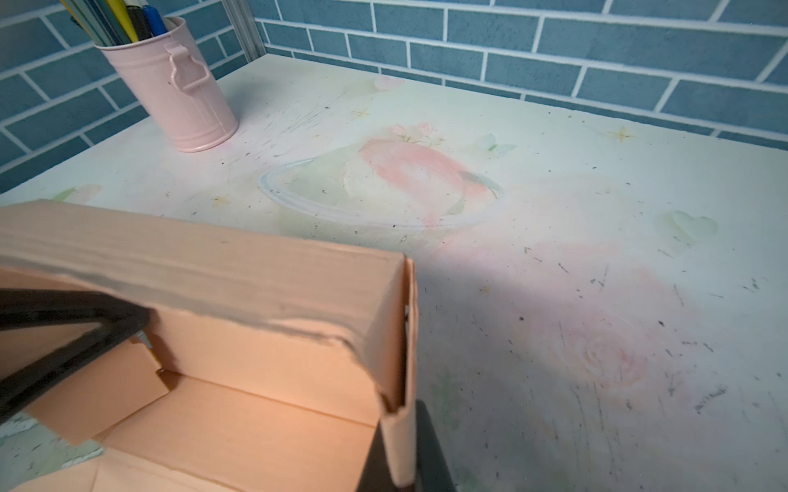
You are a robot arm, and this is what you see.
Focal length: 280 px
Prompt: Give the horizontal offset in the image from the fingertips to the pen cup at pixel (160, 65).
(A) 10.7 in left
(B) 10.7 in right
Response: A

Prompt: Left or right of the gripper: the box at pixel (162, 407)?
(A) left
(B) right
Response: A

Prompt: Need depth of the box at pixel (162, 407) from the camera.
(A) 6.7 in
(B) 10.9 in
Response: A

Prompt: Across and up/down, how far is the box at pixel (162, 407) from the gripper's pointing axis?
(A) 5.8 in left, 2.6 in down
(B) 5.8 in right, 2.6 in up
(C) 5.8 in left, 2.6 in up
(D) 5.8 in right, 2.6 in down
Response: A

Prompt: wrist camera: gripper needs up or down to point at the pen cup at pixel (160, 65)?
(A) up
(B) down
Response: A

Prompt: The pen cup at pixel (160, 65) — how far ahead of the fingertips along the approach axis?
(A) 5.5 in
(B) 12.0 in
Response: B

